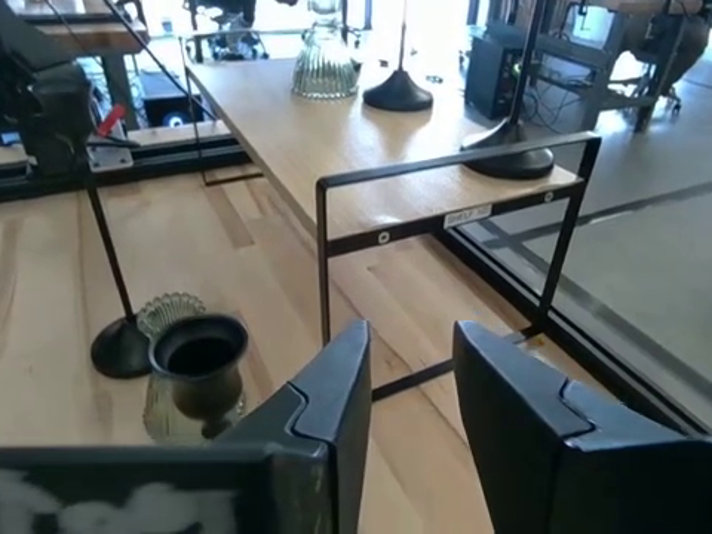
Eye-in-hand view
From this vantage point, how far off is the raised wooden shelf at pixel 451,203? No need to be exact. The image puts the raised wooden shelf at pixel 451,203 at a depth of 30 cm.
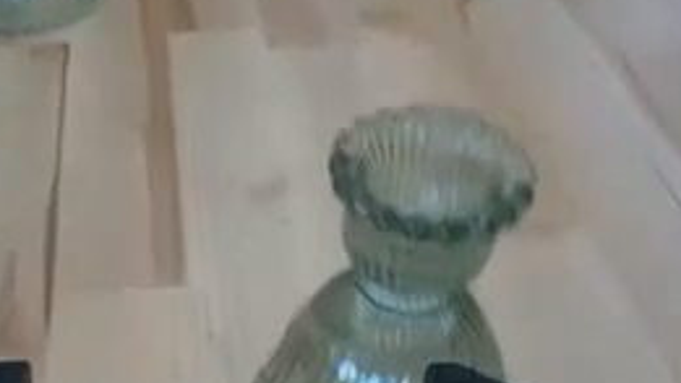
From this vantage point, how far off is the spot at 212,201? No need to be exact. The image puts the spot at 212,201 at a depth of 30 cm.
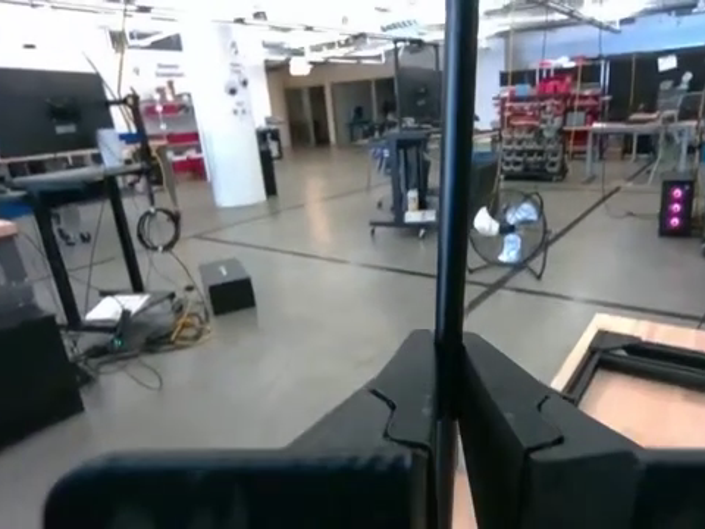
From this vantage point, how far off is the stem at pixel 453,221? No need to be exact. The image puts the stem at pixel 453,221 at a depth of 9 cm.
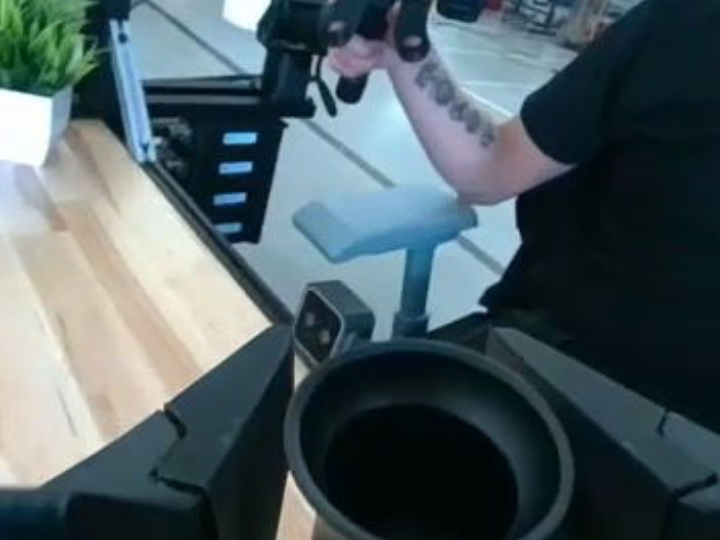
From this vantage point, how far off is the spot at 133,199? No need to be exact. The image puts the spot at 133,199 at a depth of 58 cm.
